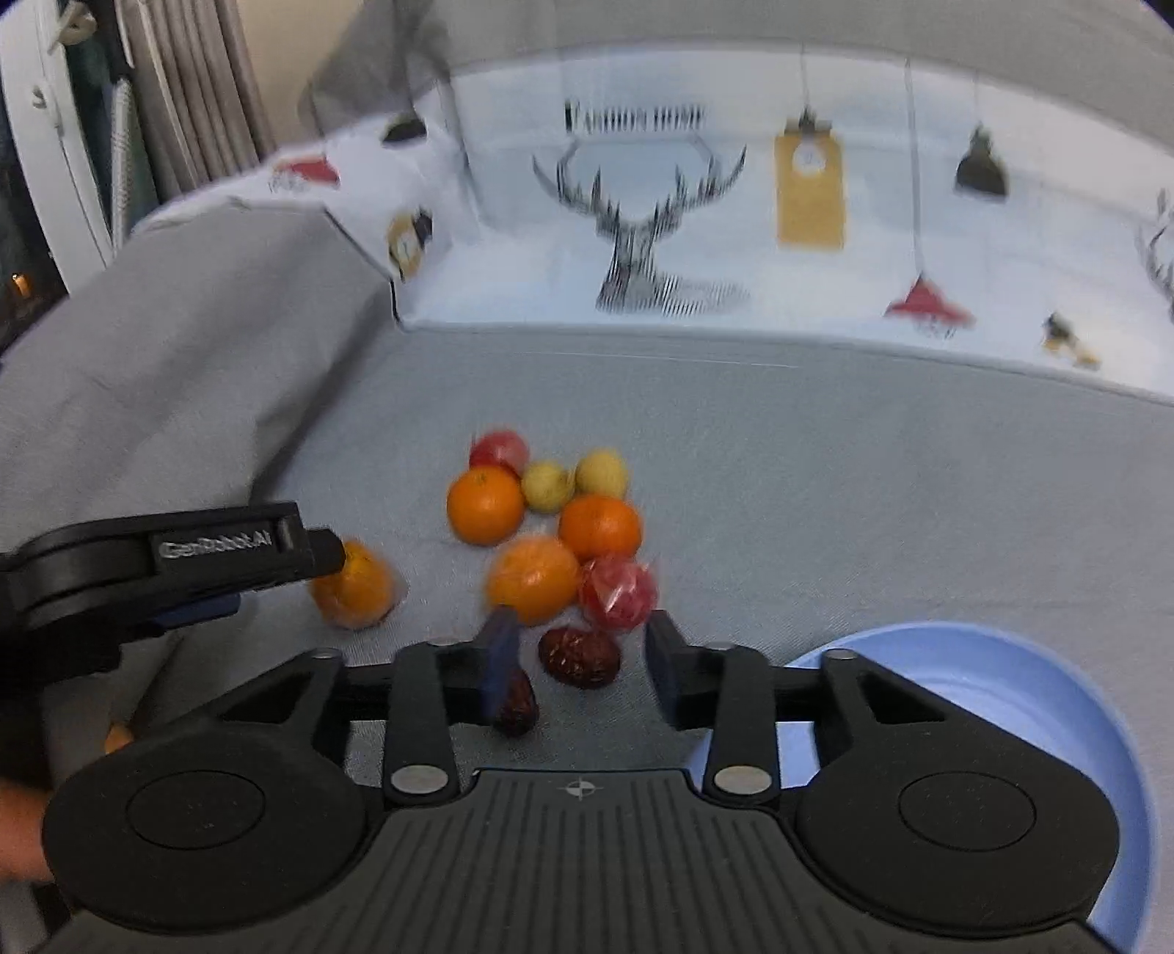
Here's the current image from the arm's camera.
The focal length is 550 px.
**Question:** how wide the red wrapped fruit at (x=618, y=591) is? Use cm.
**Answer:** Around 3.0 centimeters across.

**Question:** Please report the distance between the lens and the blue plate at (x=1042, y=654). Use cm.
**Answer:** I'd say 15.0 centimeters.

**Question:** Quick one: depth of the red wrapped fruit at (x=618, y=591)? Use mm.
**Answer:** 211 millimeters, roughly.

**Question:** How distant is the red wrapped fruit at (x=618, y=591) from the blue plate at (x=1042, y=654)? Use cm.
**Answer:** Looks like 17.5 centimeters.

